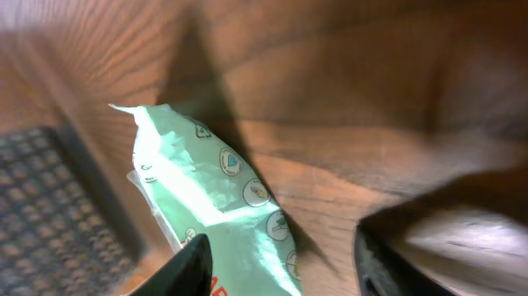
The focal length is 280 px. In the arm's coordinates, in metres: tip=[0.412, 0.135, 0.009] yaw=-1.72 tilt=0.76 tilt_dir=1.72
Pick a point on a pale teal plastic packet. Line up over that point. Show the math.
Pale teal plastic packet: pixel (200, 185)
Where the gripper would land: (313, 217)
Offset right in the image ≈ -0.040 m
Offset up in the image ≈ 0.006 m
Image right, in the arm's axes = (cos(yaw), sin(yaw)) = (cos(-1.72), sin(-1.72)) = (-0.149, -0.989)
Image up, in the arm's axes = (-sin(yaw), cos(yaw)) = (0.989, -0.149)
Move = offset right × image right + offset up × image up = -0.040 × (-0.149, -0.989) + 0.006 × (0.989, -0.149) = (0.012, 0.039) m
New position = tip + move = (0.412, 0.135) + (0.012, 0.039) = (0.424, 0.174) m
Distance to move = √(0.012² + 0.039²) = 0.041 m
Lined up to begin with (within 0.02 m)? 0.041 ≥ 0.02, so no
